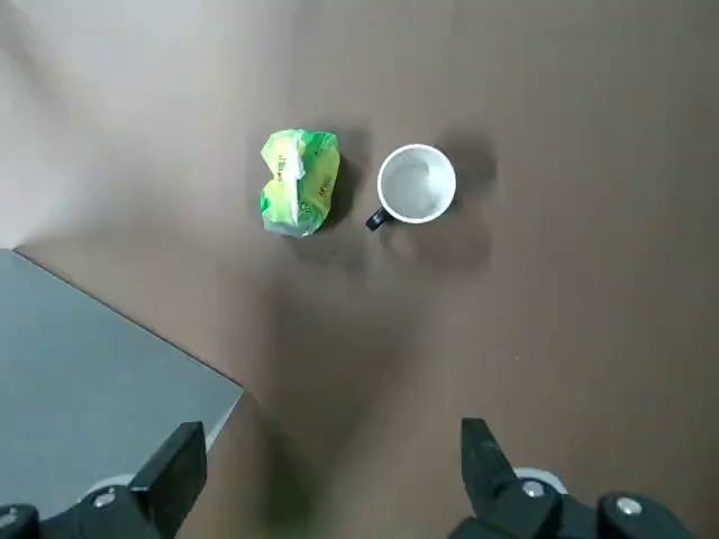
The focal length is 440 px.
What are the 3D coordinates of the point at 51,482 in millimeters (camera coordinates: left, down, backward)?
(241, 164, -336)

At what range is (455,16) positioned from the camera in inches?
23.26

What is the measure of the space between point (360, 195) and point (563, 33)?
356 mm

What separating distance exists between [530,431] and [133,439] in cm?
52.6

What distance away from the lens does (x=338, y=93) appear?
60.3cm

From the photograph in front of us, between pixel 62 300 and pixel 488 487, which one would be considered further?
pixel 62 300

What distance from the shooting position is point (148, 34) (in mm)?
599

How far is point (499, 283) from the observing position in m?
0.621

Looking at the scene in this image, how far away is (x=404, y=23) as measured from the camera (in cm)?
59.3

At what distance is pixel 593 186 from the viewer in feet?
1.993

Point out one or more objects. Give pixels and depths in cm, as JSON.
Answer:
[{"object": "mug", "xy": [415, 185], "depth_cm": 60.6}, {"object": "tissue", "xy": [299, 181], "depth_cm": 53.7}]

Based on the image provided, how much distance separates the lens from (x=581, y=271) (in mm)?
618

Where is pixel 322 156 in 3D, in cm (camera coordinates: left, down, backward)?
(4.9, -14.8, -56.2)

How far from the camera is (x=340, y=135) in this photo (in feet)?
1.996

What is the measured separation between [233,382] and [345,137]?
0.389 meters

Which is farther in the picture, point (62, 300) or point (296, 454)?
point (296, 454)

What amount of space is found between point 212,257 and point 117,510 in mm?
562
